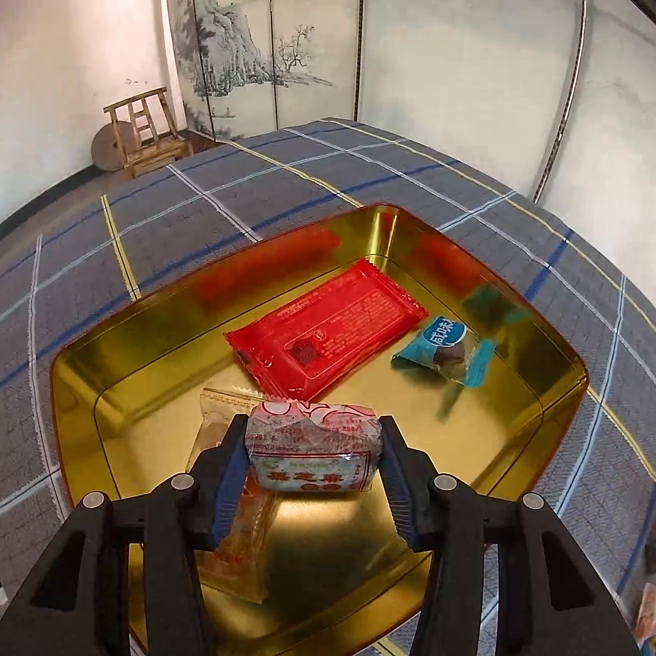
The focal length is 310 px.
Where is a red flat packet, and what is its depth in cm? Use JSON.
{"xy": [325, 328], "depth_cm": 17.6}
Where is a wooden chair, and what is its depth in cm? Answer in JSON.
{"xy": [144, 131], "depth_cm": 142.0}
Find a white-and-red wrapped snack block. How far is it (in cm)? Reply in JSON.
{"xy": [315, 446], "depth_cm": 10.2}
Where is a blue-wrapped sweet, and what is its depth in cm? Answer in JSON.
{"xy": [446, 350], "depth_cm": 15.4}
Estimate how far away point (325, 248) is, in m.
0.195
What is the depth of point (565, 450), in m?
0.140
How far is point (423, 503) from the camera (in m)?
0.067
